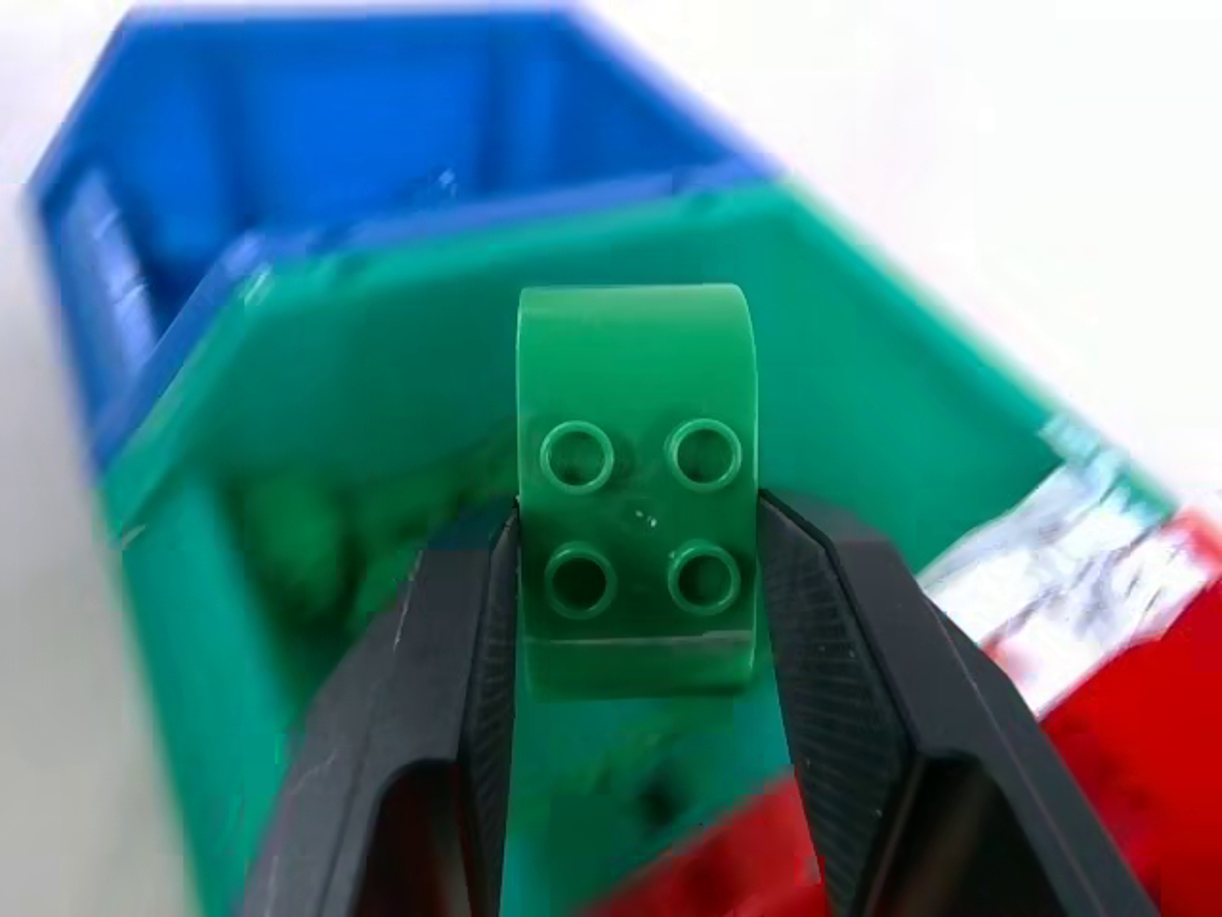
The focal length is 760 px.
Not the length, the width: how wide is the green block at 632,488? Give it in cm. I'd put it at 2.9 cm.
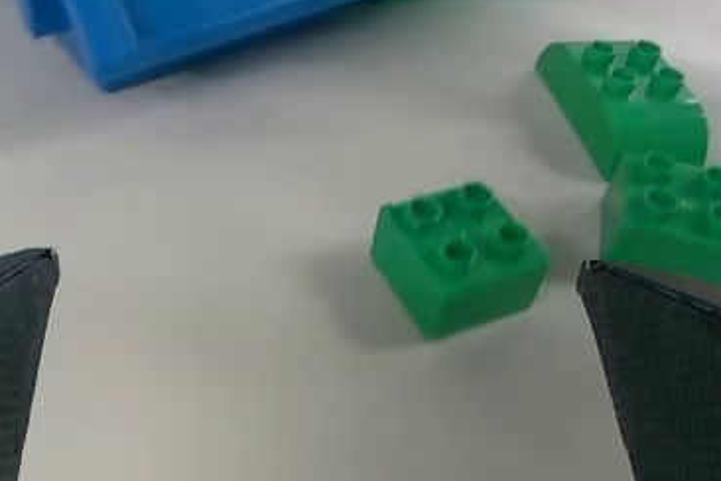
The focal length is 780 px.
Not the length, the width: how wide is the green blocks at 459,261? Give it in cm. I'd put it at 3.8 cm.
